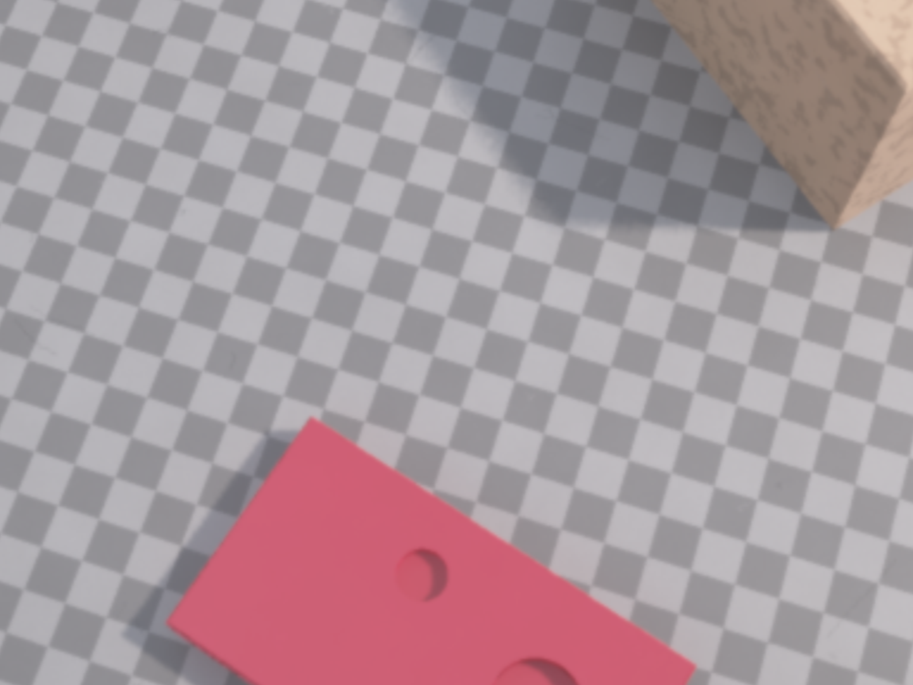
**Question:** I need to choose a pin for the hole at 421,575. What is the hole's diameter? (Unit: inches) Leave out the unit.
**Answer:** 0.4

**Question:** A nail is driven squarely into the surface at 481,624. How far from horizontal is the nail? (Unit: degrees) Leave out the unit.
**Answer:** 90

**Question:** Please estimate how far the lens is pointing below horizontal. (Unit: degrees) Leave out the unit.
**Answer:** 72

